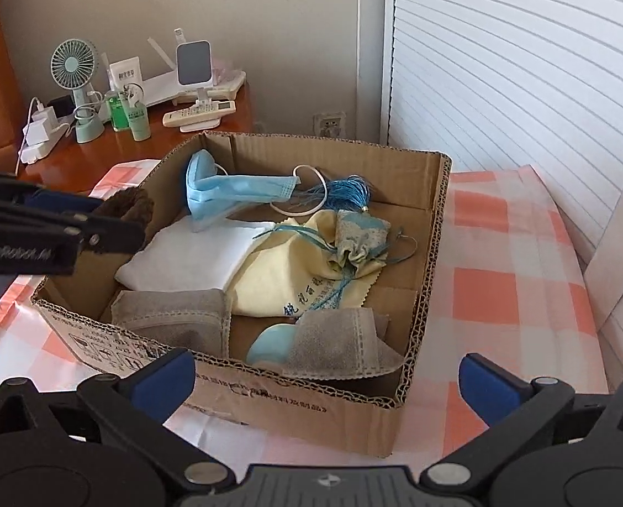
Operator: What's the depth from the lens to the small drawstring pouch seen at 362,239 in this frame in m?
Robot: about 0.323m
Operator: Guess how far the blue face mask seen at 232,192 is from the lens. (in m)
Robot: about 0.348m
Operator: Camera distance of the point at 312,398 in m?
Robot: about 0.187m
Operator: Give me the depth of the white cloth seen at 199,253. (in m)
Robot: about 0.339m
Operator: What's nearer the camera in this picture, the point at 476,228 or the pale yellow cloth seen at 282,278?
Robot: the pale yellow cloth seen at 282,278
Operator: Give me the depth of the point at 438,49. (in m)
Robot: about 0.639m
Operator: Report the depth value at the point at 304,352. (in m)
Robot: about 0.220m
